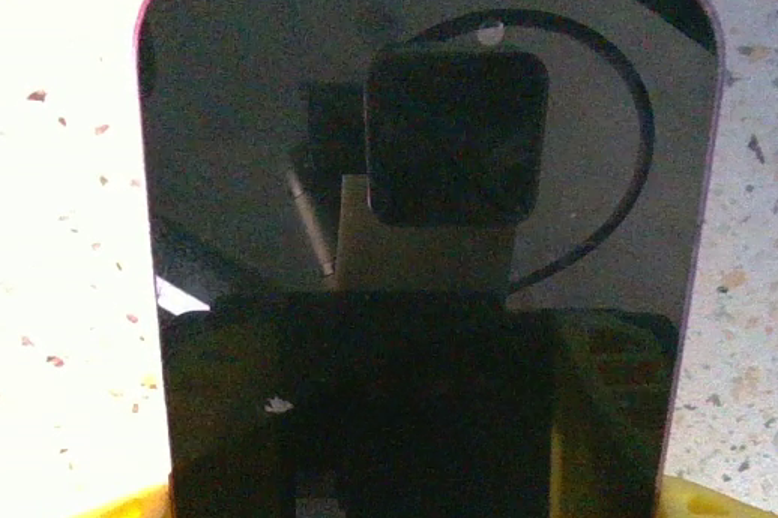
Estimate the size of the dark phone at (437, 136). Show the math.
True size ~ 2.2 cm
Opposite edges: (367, 136), (542, 136)
Size in the image = 542 - 367 = 175 px
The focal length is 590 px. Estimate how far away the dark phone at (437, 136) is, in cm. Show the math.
Distance from the camera = focal length * true size / size in the image = 590 * 2.2 / 175 = 7.4 cm
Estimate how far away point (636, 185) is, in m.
0.081
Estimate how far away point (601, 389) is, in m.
0.080
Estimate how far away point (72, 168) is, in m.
0.082
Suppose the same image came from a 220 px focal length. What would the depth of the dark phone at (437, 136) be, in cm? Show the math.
Distance from the camera = focal length * true size / size in the image = 220 * 2.2 / 175 = 2.8 cm
